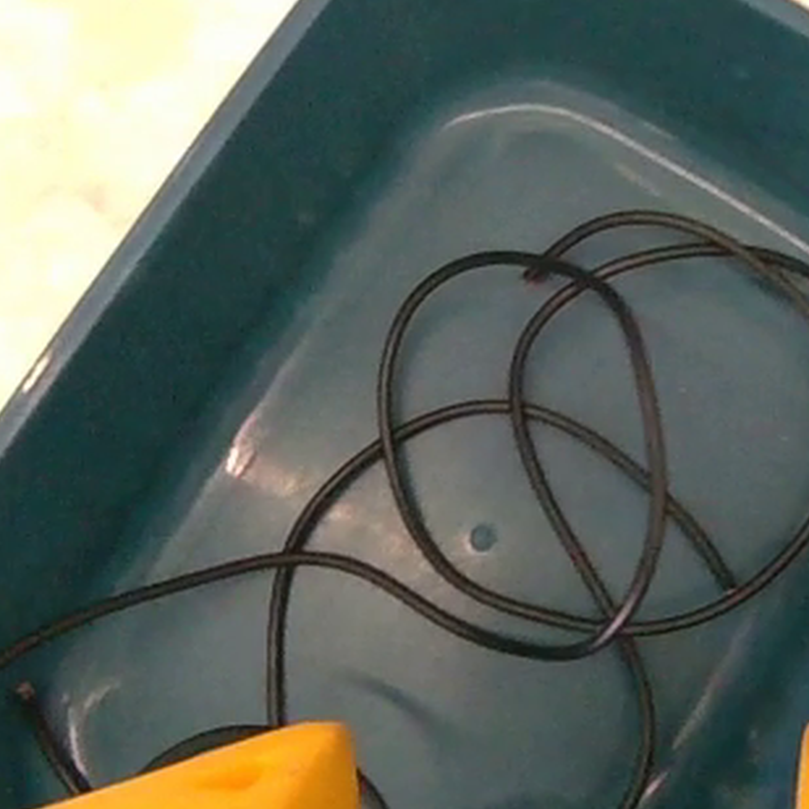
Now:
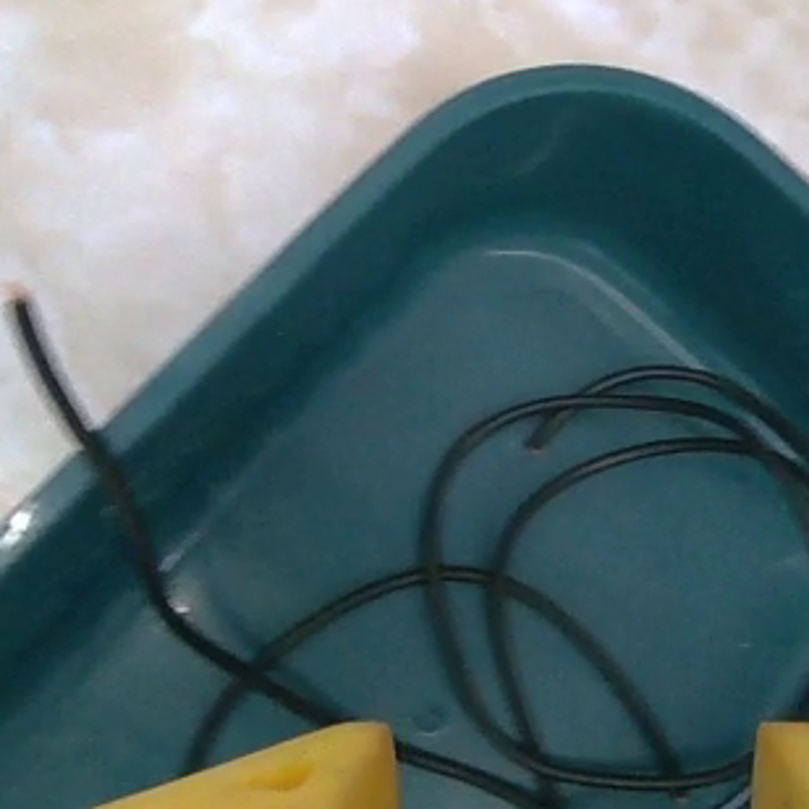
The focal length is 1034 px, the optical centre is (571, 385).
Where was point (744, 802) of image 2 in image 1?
[794, 587]
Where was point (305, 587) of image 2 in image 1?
[350, 435]
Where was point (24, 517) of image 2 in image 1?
[39, 366]
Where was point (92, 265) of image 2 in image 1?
[145, 197]
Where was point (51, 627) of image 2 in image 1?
[132, 483]
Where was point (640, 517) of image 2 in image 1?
[653, 330]
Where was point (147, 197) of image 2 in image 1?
[179, 131]
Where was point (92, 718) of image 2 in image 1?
[192, 563]
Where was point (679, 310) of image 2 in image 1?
[659, 126]
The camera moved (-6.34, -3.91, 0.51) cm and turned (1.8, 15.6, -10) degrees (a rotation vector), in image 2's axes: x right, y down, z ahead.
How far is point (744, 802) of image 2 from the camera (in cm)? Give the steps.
Match in image 1: (794, 587)
Lens distortion: small
Without the rotation = (794, 587) rotated by (-1.8, -15.6, 10) degrees = (470, 628)
Disparity in x = 470 − 744 = -274 px
Pixels from centre = 470 − 571 = -101 px
Depth = (focal length × move right − pixels from centre × move ahead) ÷ disparity = (1034 × (-6.34) − (-101) × 0.51) ÷ (-274) = (-6555.56 − (-51.51)) ÷ (-274) = -6504.05 ÷ (-274) = 23.7 cm
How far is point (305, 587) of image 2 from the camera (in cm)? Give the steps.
Match in image 1: (350, 435)
Lens distortion: small
Without the rotation = (350, 435) rotated by (-1.8, -15.6, 10) degrees = (21, 405)
Disparity in x = 21 − 305 = -284 px
Pixels from centre = 21 − 571 = -550 px
Depth = (focal length × move right − pixels from centre × move ahead) ÷ disparity = (1034 × (-6.34) − (-550) × 0.51) ÷ (-284) = (-6555.56 − (-280.5)) ÷ (-284) = -6275.06 ÷ (-284) = 22.1 cm
